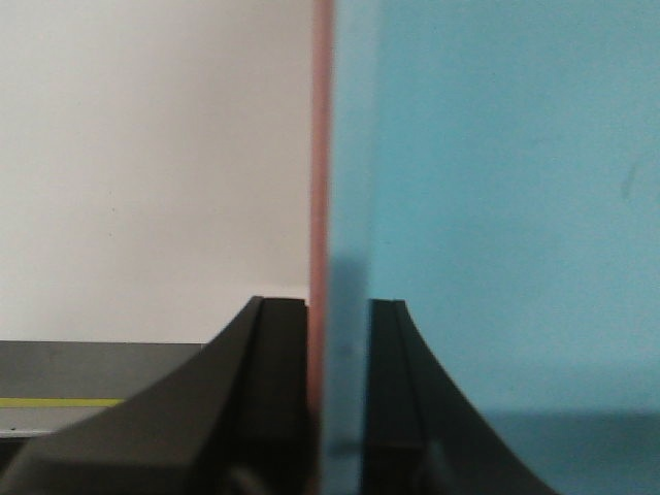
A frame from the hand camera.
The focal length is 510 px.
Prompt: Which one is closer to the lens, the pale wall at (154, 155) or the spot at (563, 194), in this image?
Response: The spot at (563, 194).

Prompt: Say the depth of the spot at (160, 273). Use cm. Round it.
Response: 26 cm.

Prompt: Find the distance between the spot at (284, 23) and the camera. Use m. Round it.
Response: 0.22 m.

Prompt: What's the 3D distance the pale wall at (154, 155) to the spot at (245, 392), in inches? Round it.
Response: 7 in.

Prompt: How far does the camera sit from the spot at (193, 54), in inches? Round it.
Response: 9 in.

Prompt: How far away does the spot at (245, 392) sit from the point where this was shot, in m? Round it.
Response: 0.08 m.

